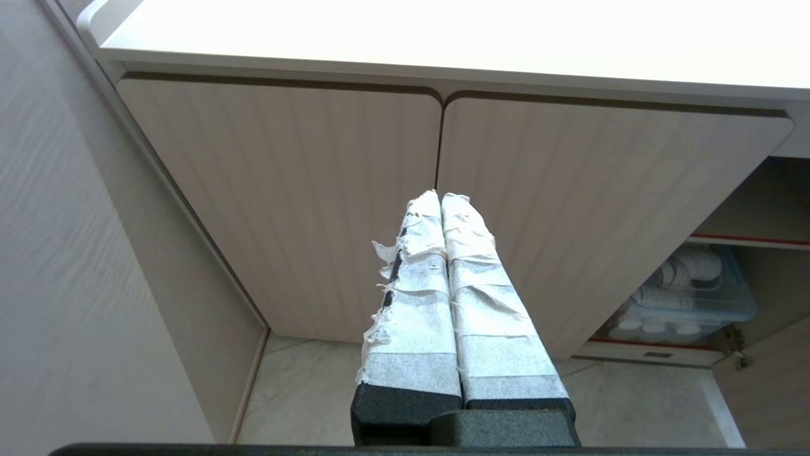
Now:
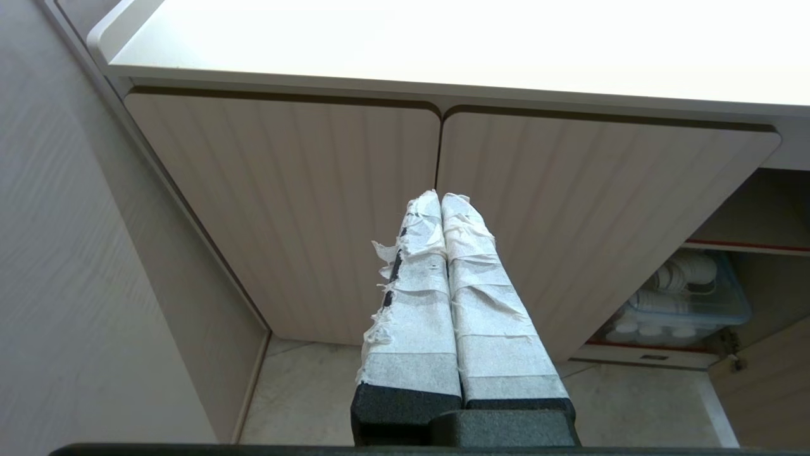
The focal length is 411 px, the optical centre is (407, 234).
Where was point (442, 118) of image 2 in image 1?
[443, 104]
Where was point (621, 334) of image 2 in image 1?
[624, 331]
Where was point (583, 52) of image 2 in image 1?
[588, 36]
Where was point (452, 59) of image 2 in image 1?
[453, 43]
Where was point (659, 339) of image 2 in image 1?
[662, 336]
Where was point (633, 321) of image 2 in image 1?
[637, 318]
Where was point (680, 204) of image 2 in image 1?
[687, 195]
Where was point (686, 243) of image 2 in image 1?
[690, 237]
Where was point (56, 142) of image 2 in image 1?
[46, 129]
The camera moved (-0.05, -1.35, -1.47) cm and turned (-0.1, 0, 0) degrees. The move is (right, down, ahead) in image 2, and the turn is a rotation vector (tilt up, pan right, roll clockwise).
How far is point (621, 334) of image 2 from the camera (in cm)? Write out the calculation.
In image 1: (624, 331)
Lens distortion: small
Without the rotation = (624, 331) rotated by (0.1, 0, 0) degrees = (624, 330)
Shift in y = 330 - 334 = -4 px, too small to triangulate
Depth by eye ~ 114.8 cm
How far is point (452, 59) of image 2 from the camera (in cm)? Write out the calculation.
In image 1: (453, 43)
Lens distortion: small
Without the rotation = (453, 43) rotated by (0.1, 0, 0) degrees = (453, 42)
Shift in y = 42 - 59 = -17 px
Pixels from centre = 42 - 234 = -192 px
Depth = (focal length * move down - pixels from centre * move ahead) / shift = (411 * (-1.35) - (-192) * (-1.47)) / (-17) = (-554.85 - 282.24) / (-17) = -837.09 / (-17) = 49.2 cm
